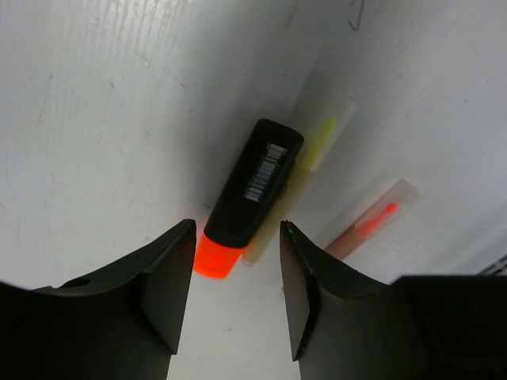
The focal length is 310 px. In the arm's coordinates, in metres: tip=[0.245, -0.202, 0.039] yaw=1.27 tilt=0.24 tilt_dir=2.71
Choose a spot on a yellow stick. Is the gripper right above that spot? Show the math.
Yellow stick: pixel (316, 142)
Where the gripper would land: (236, 209)
Offset right in the image ≈ 0.039 m
Offset up in the image ≈ 0.032 m
Image right, in the arm's axes = (cos(yaw), sin(yaw)) = (cos(1.27), sin(1.27)) = (0.296, 0.955)
Image up, in the arm's axes = (-sin(yaw), cos(yaw)) = (-0.955, 0.296)
Move = offset right · image right + offset up · image up = 0.039 · (0.296, 0.955) + 0.032 · (-0.955, 0.296) = (-0.019, 0.047) m
New position = tip + move = (0.245, -0.202) + (-0.019, 0.047) = (0.226, -0.155) m
Length of the move = √((-0.019)² + 0.047²) = 0.051 m
Lined up (within 0.02 m)? 0.051 ≥ 0.02, so no
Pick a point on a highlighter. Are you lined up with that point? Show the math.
Highlighter: pixel (253, 187)
Where the gripper would land: (236, 209)
Offset right in the image ≈ 0.008 m
Offset up in the image ≈ 0.014 m
Image right, in the arm's axes = (cos(yaw), sin(yaw)) = (cos(1.27), sin(1.27)) = (0.296, 0.955)
Image up, in the arm's axes = (-sin(yaw), cos(yaw)) = (-0.955, 0.296)
Move = offset right · image right + offset up · image up = 0.008 · (0.296, 0.955) + 0.014 · (-0.955, 0.296) = (-0.011, 0.012) m
New position = tip + move = (0.245, -0.202) + (-0.011, 0.012) = (0.234, -0.190) m
Length of the move = √((-0.011)² + 0.012²) = 0.016 m
Lined up (within 0.02 m)? 0.016 < 0.02, so yes
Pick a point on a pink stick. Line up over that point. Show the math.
Pink stick: pixel (368, 226)
Where the gripper would land: (236, 209)
Offset right in the image ≈ 0.077 m
Offset up in the image ≈ -0.022 m
Image right, in the arm's axes = (cos(yaw), sin(yaw)) = (cos(1.27), sin(1.27)) = (0.296, 0.955)
Image up, in the arm's axes = (-sin(yaw), cos(yaw)) = (-0.955, 0.296)
Move = offset right · image right + offset up · image up = 0.077 · (0.296, 0.955) + (-0.022) · (-0.955, 0.296) = (0.044, 0.067) m
New position = tip + move = (0.245, -0.202) + (0.044, 0.067) = (0.289, -0.135) m
Length of the move = √(0.044² + 0.067²) = 0.080 m
Lined up before the move (within 0.02 m)? 0.080 ≥ 0.02, so no
